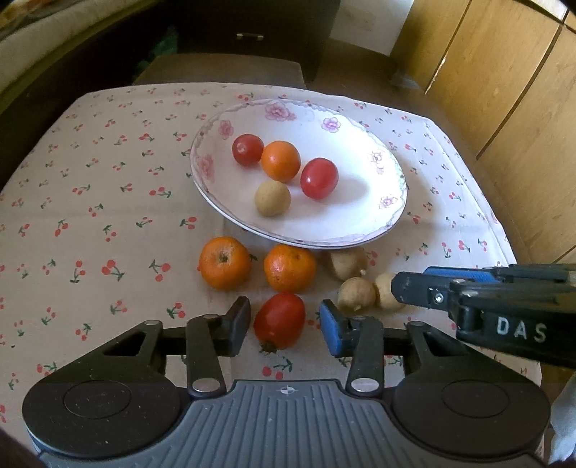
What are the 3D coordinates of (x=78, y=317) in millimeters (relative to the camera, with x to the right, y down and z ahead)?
(-141, 50, 136)

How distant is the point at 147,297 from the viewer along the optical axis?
159 millimetres

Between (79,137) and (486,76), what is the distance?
104.2 centimetres

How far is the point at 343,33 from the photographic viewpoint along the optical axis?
1021mm

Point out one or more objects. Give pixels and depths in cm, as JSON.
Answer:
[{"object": "cherry-print cloth", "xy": [90, 216], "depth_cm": 17.7}, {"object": "dimpled orange", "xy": [290, 268], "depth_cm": 16.6}]

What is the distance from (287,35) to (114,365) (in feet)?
3.343

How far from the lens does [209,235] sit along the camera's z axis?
194 mm

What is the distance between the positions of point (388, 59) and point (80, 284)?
154.1cm

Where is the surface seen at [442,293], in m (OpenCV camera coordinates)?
(0.082, 0.027, 0.125)

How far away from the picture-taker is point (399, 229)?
0.236m

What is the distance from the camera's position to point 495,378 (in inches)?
2.00

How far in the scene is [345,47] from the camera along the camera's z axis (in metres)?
1.067

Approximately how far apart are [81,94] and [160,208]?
345 mm

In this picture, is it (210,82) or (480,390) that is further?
(210,82)

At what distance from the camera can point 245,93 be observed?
0.308 metres

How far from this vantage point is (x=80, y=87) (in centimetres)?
29.0

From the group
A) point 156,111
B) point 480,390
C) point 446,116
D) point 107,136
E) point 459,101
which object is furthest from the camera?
point 446,116

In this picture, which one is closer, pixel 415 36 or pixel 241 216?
pixel 241 216
